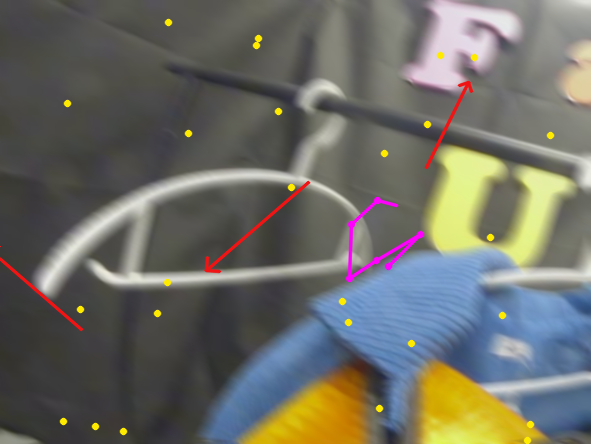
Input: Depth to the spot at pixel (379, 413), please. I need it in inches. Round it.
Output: The spot at pixel (379, 413) sits about 4 inches away.
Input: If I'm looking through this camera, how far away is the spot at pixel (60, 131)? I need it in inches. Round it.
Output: Its depth is about 28 inches.
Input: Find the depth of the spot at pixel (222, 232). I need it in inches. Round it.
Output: About 41 inches from the camera.
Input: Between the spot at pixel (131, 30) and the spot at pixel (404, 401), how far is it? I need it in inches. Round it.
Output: They're about 38 inches apart.
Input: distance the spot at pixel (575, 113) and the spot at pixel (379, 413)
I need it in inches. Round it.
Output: 39 inches or so.
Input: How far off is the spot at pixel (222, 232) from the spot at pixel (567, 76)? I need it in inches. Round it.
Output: Straight line: 40 inches.
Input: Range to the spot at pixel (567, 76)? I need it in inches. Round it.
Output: Estimated at 30 inches.
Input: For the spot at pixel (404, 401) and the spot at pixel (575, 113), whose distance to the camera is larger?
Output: The spot at pixel (575, 113) lies farther out.
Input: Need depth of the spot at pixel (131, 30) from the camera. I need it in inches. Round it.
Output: It's roughly 30 inches from the lens.
